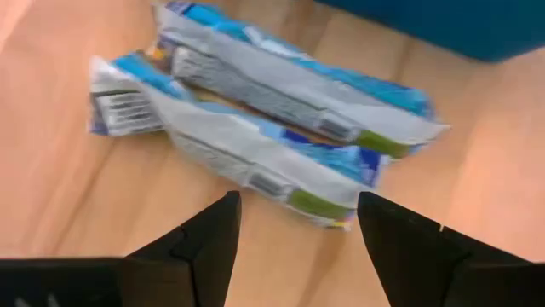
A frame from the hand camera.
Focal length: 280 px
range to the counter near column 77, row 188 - 122 mm
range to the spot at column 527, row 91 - 149 mm
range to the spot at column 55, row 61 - 129 mm
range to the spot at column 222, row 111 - 103 mm
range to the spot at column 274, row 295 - 123 mm
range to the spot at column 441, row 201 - 136 mm
